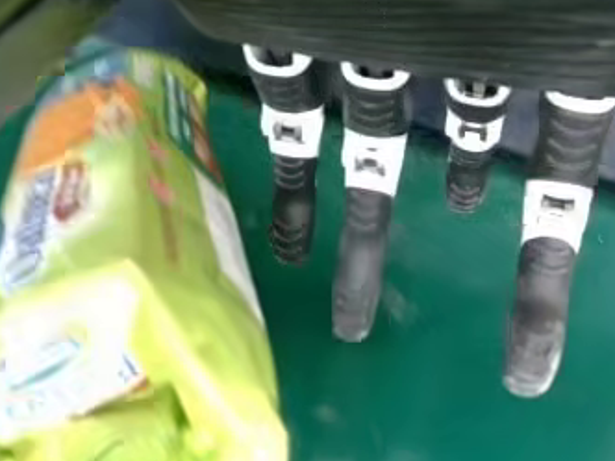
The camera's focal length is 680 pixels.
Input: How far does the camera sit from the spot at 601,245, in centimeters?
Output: Approximately 18.0 centimeters.
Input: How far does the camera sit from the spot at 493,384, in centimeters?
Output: Approximately 14.7 centimeters.
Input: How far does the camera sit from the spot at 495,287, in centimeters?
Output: Approximately 17.1 centimeters.
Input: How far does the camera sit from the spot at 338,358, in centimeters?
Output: Approximately 15.5 centimeters.
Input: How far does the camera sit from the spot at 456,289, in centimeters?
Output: Approximately 17.0 centimeters.
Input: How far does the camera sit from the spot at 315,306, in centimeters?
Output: Approximately 16.8 centimeters.
